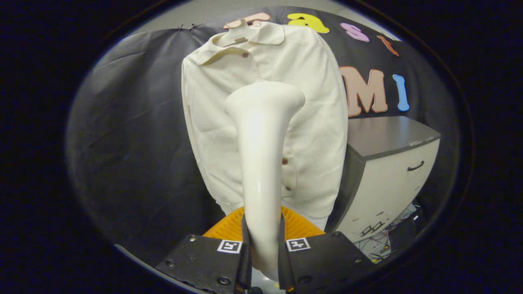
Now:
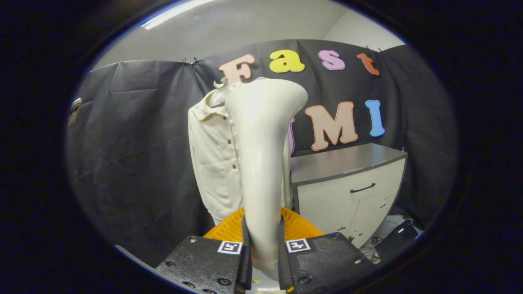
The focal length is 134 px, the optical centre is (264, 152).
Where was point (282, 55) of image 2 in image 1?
[301, 17]
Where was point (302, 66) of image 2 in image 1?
[326, 29]
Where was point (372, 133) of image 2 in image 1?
[399, 106]
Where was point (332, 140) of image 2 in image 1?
[365, 107]
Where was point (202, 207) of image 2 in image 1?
[207, 196]
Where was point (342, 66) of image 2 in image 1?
[366, 39]
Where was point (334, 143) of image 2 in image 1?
[366, 110]
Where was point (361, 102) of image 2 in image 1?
[389, 74]
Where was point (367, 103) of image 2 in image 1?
[394, 76]
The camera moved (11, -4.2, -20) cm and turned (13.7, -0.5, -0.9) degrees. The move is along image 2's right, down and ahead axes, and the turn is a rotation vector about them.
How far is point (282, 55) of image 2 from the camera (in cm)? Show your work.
Same point in image 1: (301, 17)
Lens distortion: too large to triangulate
Depth ~ 68.1 cm
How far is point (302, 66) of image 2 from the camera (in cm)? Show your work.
Same point in image 1: (326, 29)
Lens distortion: too large to triangulate
Depth ~ 68.5 cm
